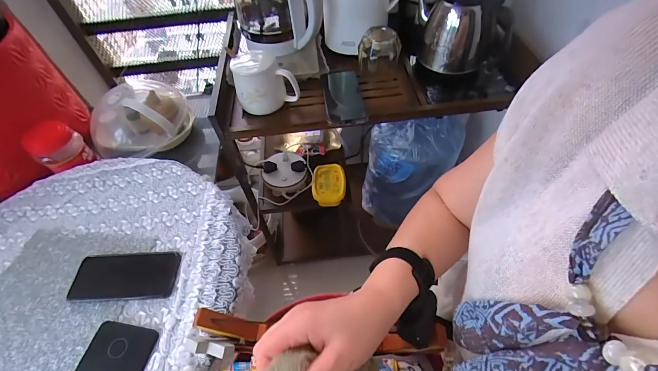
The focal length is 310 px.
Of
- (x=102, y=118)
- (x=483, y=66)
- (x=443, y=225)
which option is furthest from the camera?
(x=102, y=118)

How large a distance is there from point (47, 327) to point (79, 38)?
91.8cm

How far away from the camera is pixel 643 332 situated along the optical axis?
180 millimetres

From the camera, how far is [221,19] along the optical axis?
104.9cm

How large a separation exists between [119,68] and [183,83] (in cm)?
20.8

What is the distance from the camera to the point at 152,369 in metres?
0.437

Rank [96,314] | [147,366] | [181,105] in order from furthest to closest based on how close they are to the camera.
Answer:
1. [181,105]
2. [96,314]
3. [147,366]

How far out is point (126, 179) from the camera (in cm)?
65.9

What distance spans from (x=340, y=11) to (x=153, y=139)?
23.98 inches

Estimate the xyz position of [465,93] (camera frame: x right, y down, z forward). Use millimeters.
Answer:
(297, -200, 682)

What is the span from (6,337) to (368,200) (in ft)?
3.303

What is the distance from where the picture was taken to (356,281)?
119.3cm

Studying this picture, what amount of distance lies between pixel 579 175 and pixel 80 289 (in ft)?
2.153

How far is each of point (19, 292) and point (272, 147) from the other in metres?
0.666

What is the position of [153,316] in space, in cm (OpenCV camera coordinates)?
(-27.3, 20.3, 48.7)

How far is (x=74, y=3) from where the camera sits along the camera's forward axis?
2.972ft

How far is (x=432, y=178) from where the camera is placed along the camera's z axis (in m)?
1.002

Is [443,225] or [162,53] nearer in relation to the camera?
[443,225]

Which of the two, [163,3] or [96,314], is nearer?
[96,314]

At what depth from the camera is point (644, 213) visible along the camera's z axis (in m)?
0.157

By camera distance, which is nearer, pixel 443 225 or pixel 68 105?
pixel 443 225

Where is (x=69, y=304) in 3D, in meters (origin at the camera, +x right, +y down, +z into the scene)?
(-0.421, 0.193, 0.507)

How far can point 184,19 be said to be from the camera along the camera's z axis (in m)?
1.031
